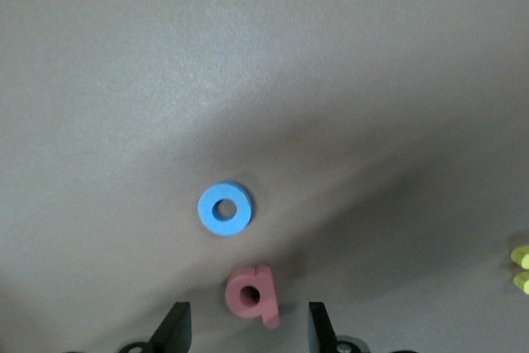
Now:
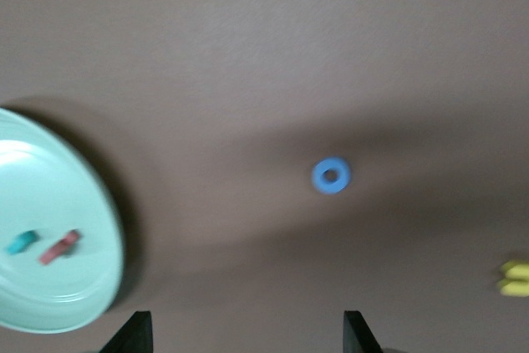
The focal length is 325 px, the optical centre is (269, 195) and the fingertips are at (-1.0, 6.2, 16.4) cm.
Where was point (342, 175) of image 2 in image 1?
[238, 207]
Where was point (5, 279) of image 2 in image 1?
out of view
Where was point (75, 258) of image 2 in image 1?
out of view
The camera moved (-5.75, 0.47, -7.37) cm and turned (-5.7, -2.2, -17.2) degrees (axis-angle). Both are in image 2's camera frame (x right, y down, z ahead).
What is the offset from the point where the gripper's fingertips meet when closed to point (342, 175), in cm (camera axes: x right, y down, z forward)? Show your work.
In image 1: (238, 207)
Lens distortion: small
With the camera's turn undone = (238, 207) rotated by (5.7, 2.2, 17.2) degrees = (253, 167)
Shift in x = 253 − 342 = -89 px
Pixels from centre = 253 − 269 = -16 px
Depth = (focal length × move right − pixels from centre × move ahead) / shift = (325 × (-5.75) − (-16) × (-7.37)) / (-89) = (-1868.75 − 117.92) / (-89) = -1986.67 / (-89) = 22.3 cm
Right of the camera = (x − centre x) × depth / focal length = (342 − 269) × 22.3 / 325 = 5.0 cm
Down from the camera = (y − centre y) × depth / focal length = (175 − 195) × 22.3 / 325 = -1.4 cm
Offset = (right, down, depth) − fingertips = (5.0, -1.4, 22.3) − (-1.0, 6.2, 16.4) = (6.0, -7.6, 5.9) cm
Between the fingers? no
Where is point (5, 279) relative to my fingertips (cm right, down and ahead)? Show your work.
In image 1: out of view, so can't triangulate
Estimated depth ≈ 29.5 cm
Right of the camera ≈ -24.2 cm
Down from the camera ≈ 7.8 cm
Offset = (right, down, depth) − fingertips = (-24.2, 7.8, 29.5) − (-1.0, 6.2, 16.4) = (-23.2, 1.6, 13.1) cm
Between the fingers? no
